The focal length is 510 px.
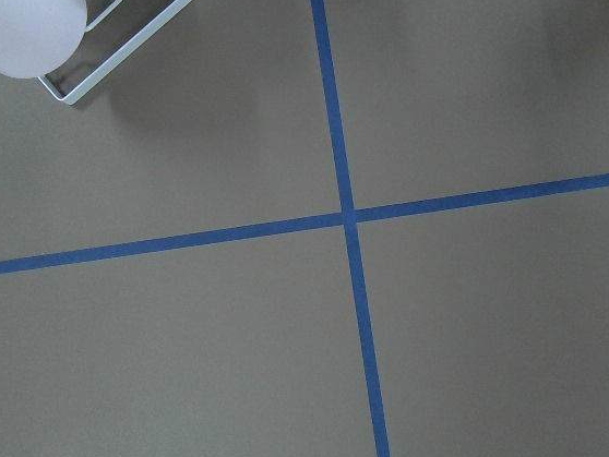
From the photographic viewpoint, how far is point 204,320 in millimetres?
401

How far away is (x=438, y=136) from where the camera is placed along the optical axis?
1.256 ft

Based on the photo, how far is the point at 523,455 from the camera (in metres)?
0.39

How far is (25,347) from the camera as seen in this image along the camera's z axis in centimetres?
41.2

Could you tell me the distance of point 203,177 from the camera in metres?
0.40

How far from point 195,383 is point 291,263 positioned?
0.12 meters

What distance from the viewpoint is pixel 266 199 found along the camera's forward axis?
1.293 ft

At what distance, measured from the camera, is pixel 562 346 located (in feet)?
1.25

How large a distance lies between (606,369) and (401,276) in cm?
17.1

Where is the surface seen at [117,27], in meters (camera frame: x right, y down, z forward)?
(-0.145, -0.156, 0.395)

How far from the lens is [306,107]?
1.278 ft

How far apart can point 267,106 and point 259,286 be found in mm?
140

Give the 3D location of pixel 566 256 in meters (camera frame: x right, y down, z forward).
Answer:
(0.199, 0.022, 0.379)

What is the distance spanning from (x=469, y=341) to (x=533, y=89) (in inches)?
7.78

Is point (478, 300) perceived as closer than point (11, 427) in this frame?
Yes

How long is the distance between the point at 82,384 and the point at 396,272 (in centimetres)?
26.3

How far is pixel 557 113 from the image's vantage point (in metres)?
0.38

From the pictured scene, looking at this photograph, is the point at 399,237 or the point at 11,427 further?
the point at 11,427

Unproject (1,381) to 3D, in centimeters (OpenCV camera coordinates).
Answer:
(-24.1, 12.2, 41.5)

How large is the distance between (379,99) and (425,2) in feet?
0.27
